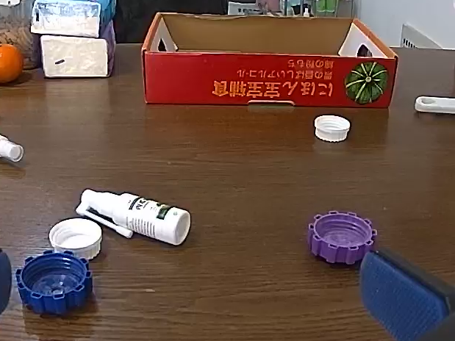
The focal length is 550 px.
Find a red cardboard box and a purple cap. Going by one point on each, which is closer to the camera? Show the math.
Red cardboard box: at (196, 59), depth ≈ 67.5 cm
Purple cap: at (339, 235), depth ≈ 42.3 cm
Compare the depths: 42.3 < 67.5
Closer: purple cap
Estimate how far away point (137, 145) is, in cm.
59.6
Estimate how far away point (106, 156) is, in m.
0.57
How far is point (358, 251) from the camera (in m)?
0.39
